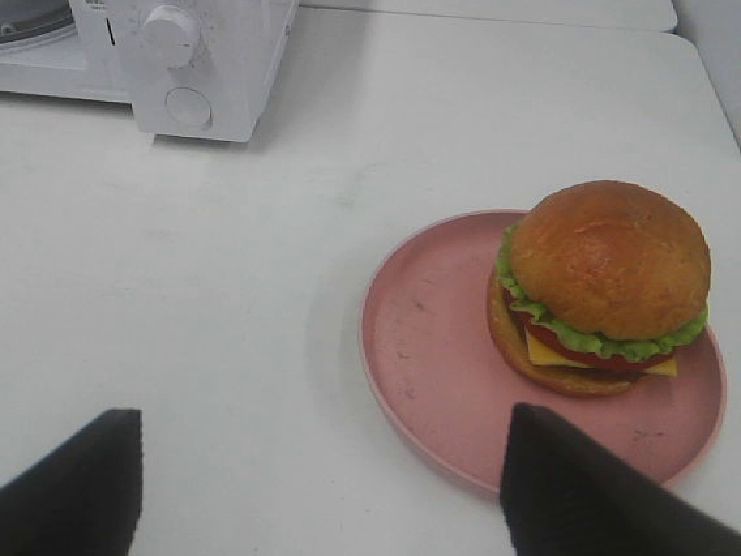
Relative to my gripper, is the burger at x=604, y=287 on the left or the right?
right
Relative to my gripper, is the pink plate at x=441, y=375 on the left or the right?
right
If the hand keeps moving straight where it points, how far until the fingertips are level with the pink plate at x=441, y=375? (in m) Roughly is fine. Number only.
0.25
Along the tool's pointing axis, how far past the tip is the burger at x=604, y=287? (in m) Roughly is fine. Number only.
0.21
